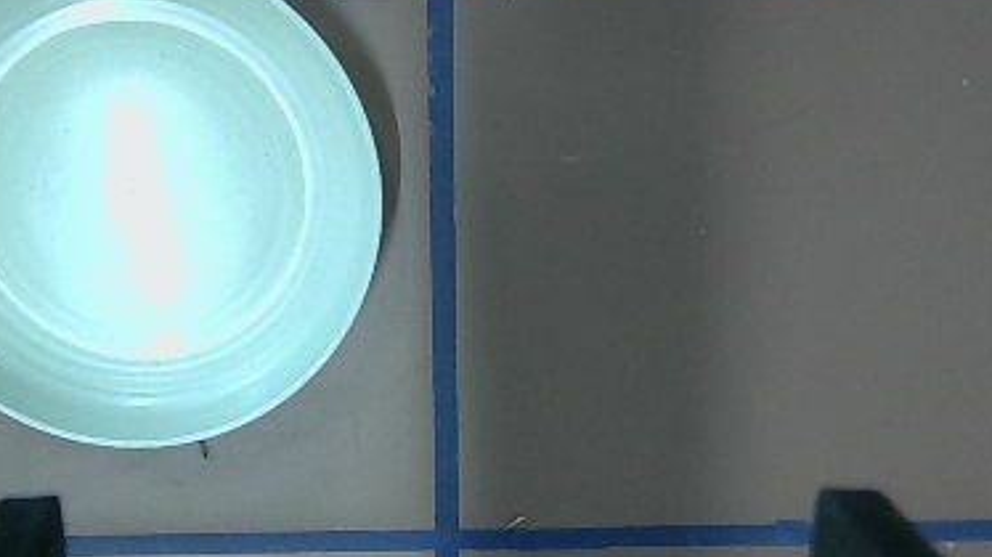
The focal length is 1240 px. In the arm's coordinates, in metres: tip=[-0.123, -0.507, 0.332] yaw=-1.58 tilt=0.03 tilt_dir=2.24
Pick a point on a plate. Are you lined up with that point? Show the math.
Plate: at (125, 192)
Going straight down, the gripper lands at: (417, 125)
Offset right in the image ~ -0.114 m
Offset up in the image ~ -0.024 m
Image right, in the arm's axes = (cos(yaw), sin(yaw)) = (cos(-1.58), sin(-1.58)) = (-0.009, -1.000)
Image up, in the arm's axes = (-sin(yaw), cos(yaw)) = (1.000, -0.009)
Move = offset right * image right + offset up * image up = -0.114 * (-0.009, -1.000) + (-0.024) * (1.000, -0.009) = (-0.023, 0.114) m
Goal = tip + move = (-0.123, -0.507) + (-0.023, 0.114) = (-0.146, -0.393) m
Distance to move = sqrt((-0.023)**2 + 0.114**2) = 0.116 m
Lined up (within 0.02 m)? 0.116 >= 0.02, so no
